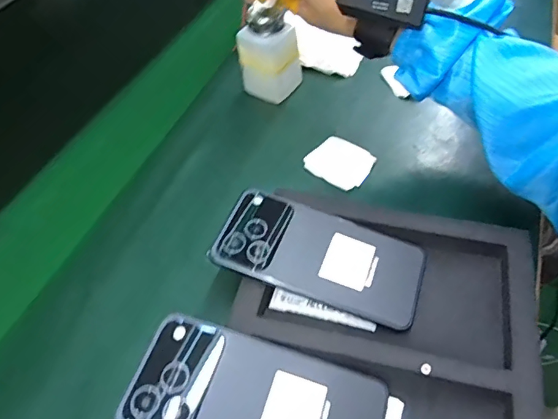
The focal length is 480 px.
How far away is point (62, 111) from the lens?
2.570 feet

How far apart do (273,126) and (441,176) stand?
0.632ft

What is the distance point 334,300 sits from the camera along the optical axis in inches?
14.29

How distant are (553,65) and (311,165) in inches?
9.12

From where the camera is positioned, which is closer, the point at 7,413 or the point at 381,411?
the point at 381,411

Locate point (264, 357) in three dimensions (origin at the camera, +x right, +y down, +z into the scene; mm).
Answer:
(-8, 100, 336)

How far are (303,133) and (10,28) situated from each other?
19.51 inches

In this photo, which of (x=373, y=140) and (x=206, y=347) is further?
(x=373, y=140)

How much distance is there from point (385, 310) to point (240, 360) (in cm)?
11.2

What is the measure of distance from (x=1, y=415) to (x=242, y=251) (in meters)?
0.193

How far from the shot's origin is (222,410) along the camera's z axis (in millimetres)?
315

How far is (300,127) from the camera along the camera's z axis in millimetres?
531

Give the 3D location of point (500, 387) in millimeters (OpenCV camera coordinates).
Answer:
(146, 117, 309)

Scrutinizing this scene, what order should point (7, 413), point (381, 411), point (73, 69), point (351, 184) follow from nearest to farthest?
point (381, 411), point (7, 413), point (351, 184), point (73, 69)

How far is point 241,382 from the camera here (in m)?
0.326

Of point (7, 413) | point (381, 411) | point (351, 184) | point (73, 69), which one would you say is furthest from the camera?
point (73, 69)

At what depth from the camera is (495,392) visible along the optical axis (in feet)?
1.012

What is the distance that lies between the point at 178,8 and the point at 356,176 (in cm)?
92.1

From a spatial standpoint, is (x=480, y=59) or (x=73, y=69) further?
(x=73, y=69)

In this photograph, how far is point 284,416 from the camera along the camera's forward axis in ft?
1.037

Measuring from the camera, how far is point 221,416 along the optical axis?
1.028ft

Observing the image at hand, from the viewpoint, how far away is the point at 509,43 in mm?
341

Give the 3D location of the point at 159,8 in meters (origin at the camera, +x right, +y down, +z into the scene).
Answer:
(-0.289, -0.495, 1.173)
